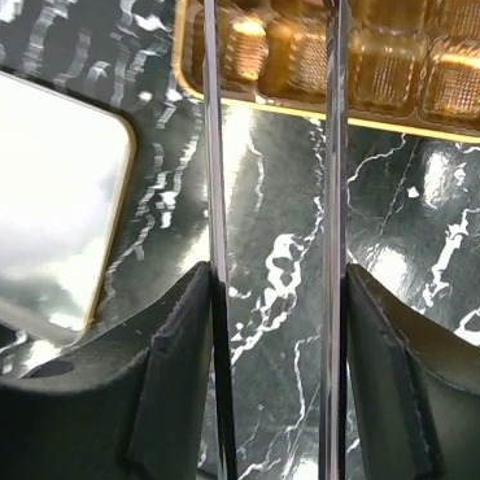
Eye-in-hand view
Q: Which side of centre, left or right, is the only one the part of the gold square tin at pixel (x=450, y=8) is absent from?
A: left
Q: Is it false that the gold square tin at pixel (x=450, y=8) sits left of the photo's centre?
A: yes
